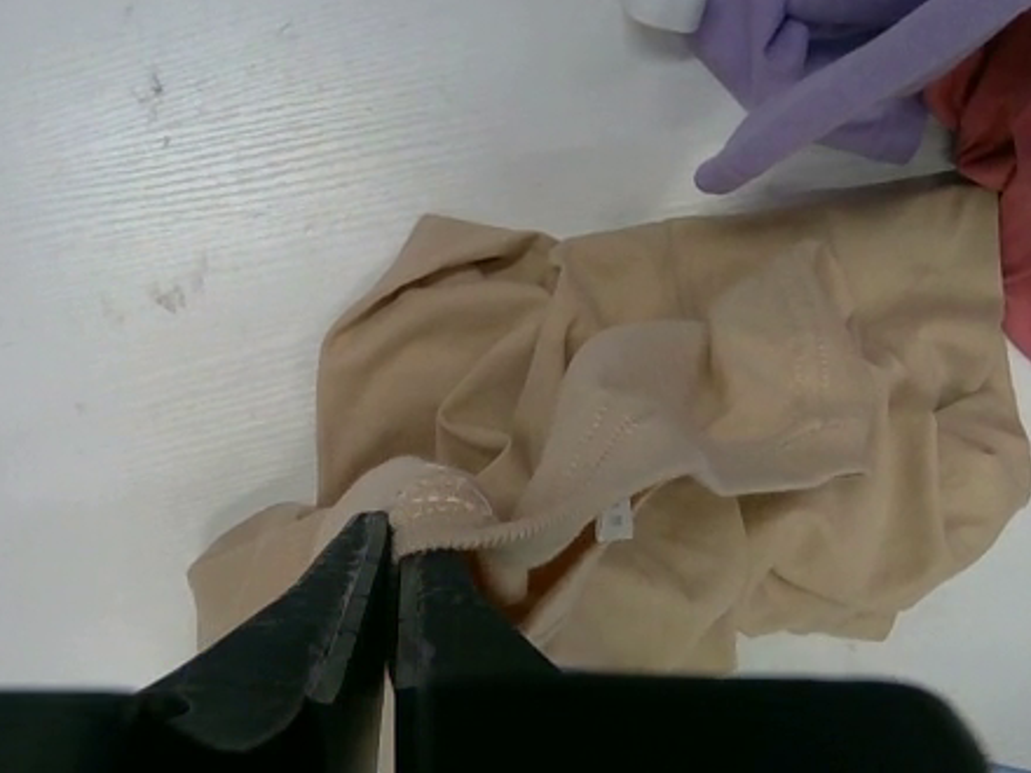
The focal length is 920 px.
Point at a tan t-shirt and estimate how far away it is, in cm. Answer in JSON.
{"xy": [741, 441], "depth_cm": 27.9}
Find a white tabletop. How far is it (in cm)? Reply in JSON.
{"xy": [38, 207], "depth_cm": 39.3}
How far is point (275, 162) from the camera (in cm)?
39.1
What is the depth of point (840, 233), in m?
0.374
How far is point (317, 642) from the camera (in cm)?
9.3
